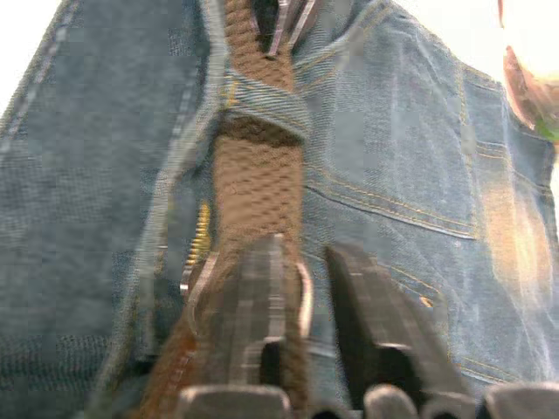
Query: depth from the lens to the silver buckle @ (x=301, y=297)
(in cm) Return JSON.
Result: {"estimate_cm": 9.5}
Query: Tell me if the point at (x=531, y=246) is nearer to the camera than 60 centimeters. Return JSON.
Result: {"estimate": true}
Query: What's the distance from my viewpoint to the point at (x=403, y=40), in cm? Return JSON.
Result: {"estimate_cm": 21.7}
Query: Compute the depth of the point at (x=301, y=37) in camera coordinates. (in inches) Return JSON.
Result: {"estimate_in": 5.8}
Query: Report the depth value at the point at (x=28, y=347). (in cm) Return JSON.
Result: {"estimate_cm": 8.4}
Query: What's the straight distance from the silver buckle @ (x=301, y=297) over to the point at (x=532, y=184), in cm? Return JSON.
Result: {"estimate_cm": 36.3}
